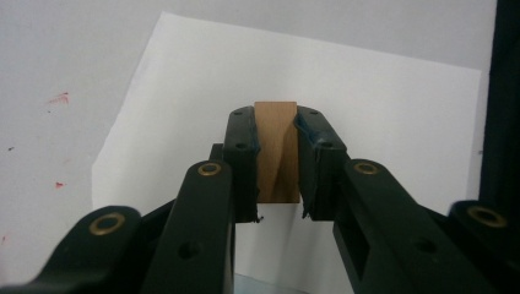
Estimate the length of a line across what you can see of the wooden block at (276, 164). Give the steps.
Real span: about 3.8 cm
Edge pixels: (275, 101), (277, 202)
Span in pixels = sqrt((277 - 275)^2 + (202 - 101)^2) = 101 px
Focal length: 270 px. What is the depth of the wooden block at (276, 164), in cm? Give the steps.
Depth = focal length * real span / span in pixels = 270 * 3.8 / 101 = 10.2 cm
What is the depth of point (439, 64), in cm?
11.9
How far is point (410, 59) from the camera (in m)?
0.121
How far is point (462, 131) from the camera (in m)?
0.113
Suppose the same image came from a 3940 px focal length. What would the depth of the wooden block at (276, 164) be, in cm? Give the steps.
Depth = focal length * real span / span in pixels = 3940 * 3.8 / 101 = 148.2 cm
